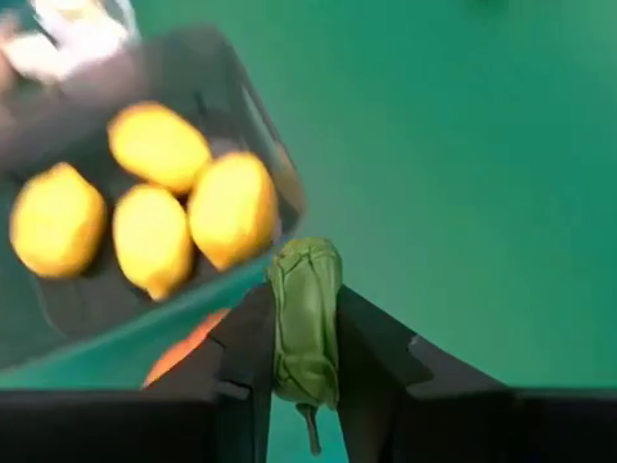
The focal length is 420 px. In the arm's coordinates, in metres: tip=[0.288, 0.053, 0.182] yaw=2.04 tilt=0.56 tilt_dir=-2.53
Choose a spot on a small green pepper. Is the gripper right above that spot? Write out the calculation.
Small green pepper: pixel (304, 323)
Going straight down, the gripper lands at: (302, 304)
Error right in the picture ≈ 0.000 m
Error up in the picture ≈ -0.004 m
Picture right, in the arm's axes = (cos(yaw), sin(yaw)) = (cos(2.04), sin(2.04)) = (-0.452, 0.892)
Picture up, in the arm's axes = (-sin(yaw), cos(yaw)) = (-0.892, -0.452)
Move = error right × picture right + error up × picture up = 0.000 × (-0.452, 0.892) + (-0.004) × (-0.892, -0.452) = (0.004, 0.002) m
New position = tip + move = (0.288, 0.053) + (0.004, 0.002) = (0.292, 0.055) m
Distance to move = √(0.004² + 0.002²) = 0.004 m
Lined up (within 0.02 m)? 0.004 < 0.02, so yes
